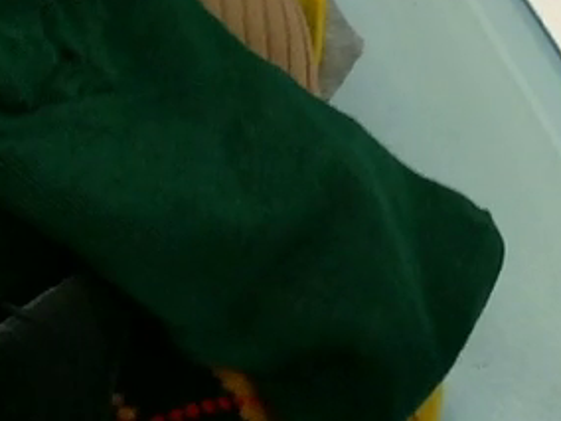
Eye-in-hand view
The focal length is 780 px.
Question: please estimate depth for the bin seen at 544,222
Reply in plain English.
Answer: Roughly 11.1 in from the viewpoint.

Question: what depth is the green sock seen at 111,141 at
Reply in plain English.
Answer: 5.1 in from the camera.

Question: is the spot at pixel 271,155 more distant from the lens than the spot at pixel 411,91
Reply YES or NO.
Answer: NO

